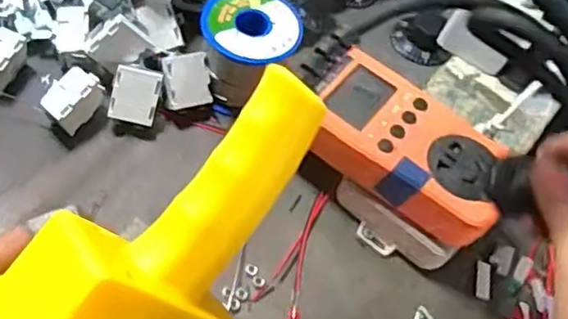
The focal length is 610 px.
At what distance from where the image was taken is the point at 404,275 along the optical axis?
0.404 meters

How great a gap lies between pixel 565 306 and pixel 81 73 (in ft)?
0.951

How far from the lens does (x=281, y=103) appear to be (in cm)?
24.0

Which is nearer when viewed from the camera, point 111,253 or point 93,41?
point 111,253

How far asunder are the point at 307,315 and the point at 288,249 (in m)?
0.040

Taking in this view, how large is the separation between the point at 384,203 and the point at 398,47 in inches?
6.54

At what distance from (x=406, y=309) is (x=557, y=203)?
0.421ft

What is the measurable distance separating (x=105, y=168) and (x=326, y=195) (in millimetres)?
146

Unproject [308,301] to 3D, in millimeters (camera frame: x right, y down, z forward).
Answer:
(12, 83, 378)

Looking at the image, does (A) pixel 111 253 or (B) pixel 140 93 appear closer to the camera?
(A) pixel 111 253

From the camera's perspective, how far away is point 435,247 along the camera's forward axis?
0.383 meters

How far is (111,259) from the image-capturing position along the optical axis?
0.226 metres

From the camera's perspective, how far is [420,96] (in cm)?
39.1

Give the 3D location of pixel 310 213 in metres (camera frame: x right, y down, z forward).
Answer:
(0.014, 0.034, 0.406)

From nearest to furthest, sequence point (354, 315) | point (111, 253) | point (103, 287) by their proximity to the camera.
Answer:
point (103, 287), point (111, 253), point (354, 315)

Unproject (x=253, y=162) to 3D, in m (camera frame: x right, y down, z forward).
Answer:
(-0.013, 0.001, 0.241)

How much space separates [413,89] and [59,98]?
22.2 centimetres

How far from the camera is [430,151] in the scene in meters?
0.373

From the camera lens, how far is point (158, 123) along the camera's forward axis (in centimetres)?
41.1

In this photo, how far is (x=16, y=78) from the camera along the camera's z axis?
40.6 cm

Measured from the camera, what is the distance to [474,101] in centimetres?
44.6

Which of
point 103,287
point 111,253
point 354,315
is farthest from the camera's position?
point 354,315

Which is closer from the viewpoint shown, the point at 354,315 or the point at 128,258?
the point at 128,258
